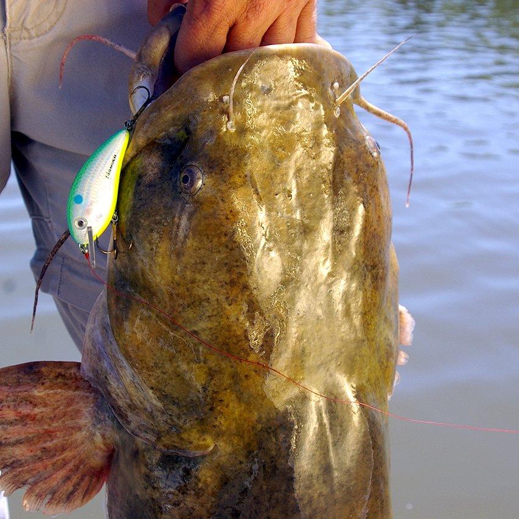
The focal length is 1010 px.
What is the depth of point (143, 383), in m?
0.538
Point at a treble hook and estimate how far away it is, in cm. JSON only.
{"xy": [114, 240], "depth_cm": 54.6}
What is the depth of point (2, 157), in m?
0.655
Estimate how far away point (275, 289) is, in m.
0.517
